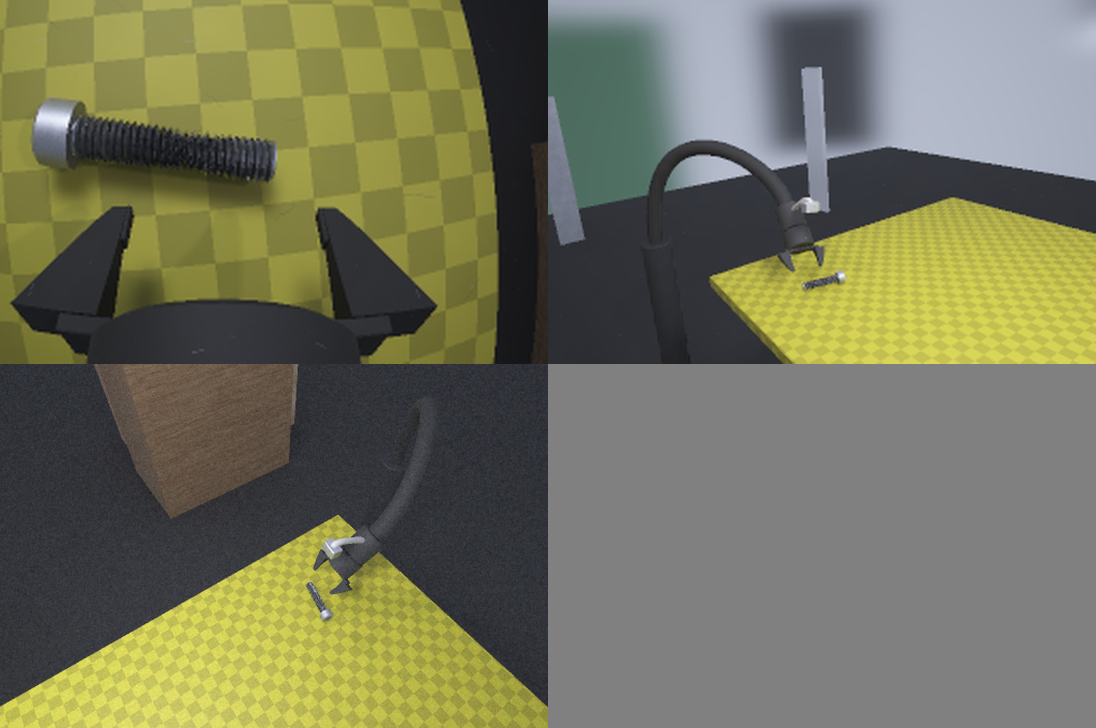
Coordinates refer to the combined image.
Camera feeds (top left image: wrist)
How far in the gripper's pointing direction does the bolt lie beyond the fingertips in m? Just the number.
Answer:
0.034
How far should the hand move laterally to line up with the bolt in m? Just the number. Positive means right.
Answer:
-0.034
